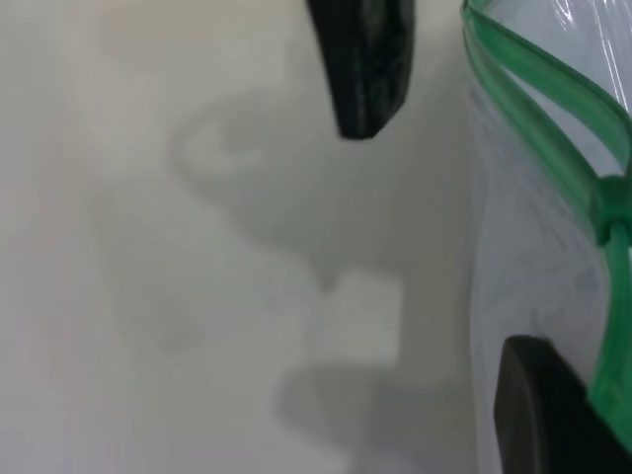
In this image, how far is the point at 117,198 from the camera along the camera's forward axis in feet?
0.977

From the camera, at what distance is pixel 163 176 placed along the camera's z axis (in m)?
0.300

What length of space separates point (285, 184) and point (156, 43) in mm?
106

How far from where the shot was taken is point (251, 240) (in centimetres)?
29.1

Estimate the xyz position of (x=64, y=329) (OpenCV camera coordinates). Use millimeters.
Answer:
(-119, 39, 282)

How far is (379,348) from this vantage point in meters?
0.274

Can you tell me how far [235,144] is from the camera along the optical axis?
305 mm

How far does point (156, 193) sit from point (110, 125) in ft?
0.150

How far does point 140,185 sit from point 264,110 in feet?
0.237

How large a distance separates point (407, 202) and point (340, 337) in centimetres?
7.2

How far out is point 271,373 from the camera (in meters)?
0.273

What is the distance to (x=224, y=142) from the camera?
305 millimetres

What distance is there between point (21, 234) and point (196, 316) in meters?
0.095

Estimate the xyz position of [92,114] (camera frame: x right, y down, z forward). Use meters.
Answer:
(-0.118, -0.067, 0.312)

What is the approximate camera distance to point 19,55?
32.3 centimetres

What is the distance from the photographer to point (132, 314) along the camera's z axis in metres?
0.283

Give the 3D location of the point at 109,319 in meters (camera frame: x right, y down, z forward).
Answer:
(-0.099, 0.035, 0.283)

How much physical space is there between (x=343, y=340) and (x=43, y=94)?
200 millimetres
